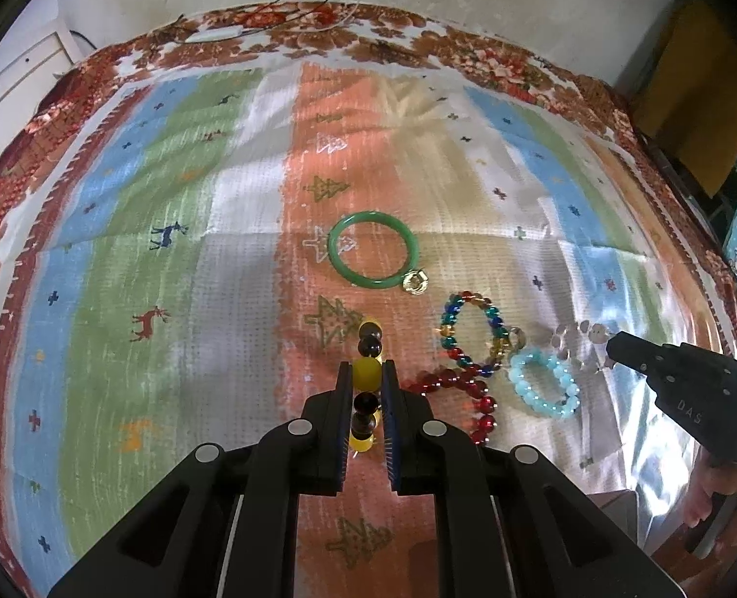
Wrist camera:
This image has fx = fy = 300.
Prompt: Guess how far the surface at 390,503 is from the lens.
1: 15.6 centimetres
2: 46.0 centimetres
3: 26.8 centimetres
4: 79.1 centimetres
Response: 1: 15.6 centimetres

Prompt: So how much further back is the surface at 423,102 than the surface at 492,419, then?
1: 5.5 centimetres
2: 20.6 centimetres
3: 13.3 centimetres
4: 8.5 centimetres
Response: 2: 20.6 centimetres

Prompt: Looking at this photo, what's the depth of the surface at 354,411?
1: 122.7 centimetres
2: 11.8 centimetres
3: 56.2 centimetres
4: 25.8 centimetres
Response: 2: 11.8 centimetres

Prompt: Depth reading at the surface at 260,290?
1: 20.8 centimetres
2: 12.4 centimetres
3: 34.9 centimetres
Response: 1: 20.8 centimetres

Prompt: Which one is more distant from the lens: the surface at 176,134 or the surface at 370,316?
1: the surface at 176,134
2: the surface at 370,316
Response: 1: the surface at 176,134

